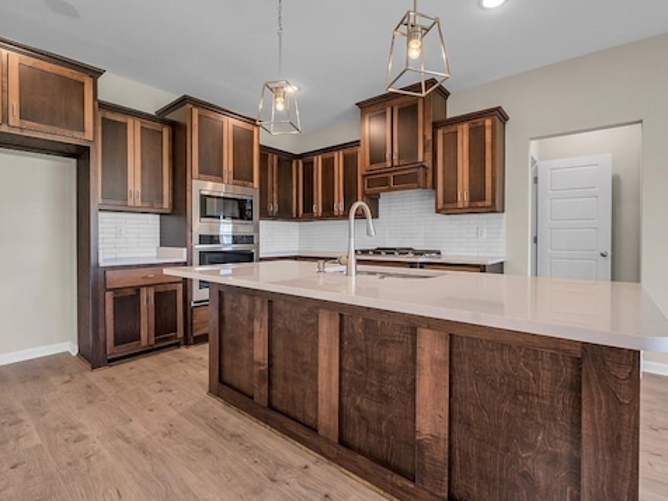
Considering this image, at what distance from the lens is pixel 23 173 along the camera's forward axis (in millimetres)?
3349

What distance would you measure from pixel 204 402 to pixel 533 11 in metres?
3.67

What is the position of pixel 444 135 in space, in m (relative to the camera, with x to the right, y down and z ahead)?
(1.20, -1.24, 3.69)

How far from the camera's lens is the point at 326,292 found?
140 centimetres

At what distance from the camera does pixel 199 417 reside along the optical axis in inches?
89.3

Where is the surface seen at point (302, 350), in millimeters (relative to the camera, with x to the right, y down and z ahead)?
(-157, 521, 1861)

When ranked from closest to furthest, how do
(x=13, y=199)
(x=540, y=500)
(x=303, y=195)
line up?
(x=540, y=500) → (x=13, y=199) → (x=303, y=195)

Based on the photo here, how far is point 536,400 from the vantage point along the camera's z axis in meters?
1.08

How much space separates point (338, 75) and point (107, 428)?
349 cm

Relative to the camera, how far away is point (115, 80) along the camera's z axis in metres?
3.70

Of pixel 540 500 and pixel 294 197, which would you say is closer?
pixel 540 500

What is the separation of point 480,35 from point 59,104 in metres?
3.51

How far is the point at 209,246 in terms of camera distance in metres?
3.84

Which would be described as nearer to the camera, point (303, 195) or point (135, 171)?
point (135, 171)

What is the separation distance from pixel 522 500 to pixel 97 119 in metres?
3.95

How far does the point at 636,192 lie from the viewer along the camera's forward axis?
3.89 m

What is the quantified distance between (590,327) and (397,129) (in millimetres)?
3490

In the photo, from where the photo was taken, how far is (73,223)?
3.57m

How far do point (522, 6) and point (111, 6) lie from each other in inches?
116

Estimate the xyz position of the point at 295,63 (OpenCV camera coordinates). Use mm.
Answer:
(-359, -1807, 3374)

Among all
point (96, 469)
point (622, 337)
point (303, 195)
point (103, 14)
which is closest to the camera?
point (622, 337)

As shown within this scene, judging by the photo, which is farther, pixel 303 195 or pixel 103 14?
pixel 303 195

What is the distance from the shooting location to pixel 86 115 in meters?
3.09
